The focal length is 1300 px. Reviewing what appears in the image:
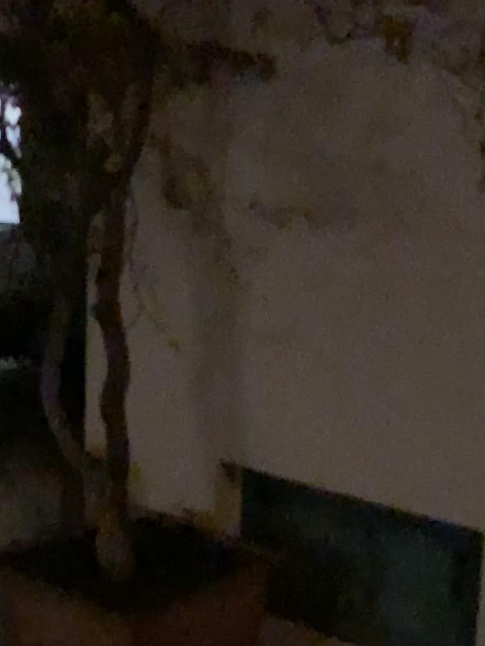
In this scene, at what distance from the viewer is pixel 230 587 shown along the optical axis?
9.42ft

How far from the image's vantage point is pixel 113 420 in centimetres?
327

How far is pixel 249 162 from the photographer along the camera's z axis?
10.3 feet

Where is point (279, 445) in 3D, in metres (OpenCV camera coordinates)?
(0.09, 0.31, 3.22)

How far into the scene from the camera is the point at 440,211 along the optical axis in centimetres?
286

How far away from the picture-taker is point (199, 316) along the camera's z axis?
324 centimetres

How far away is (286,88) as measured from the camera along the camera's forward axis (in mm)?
3054

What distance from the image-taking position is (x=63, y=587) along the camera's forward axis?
2.77 meters

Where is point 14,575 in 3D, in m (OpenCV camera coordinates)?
(-0.51, 0.56, 2.85)

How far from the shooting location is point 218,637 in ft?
9.37

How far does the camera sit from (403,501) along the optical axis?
2.98 metres

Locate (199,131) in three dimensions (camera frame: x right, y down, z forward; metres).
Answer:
(-0.10, -0.46, 3.15)
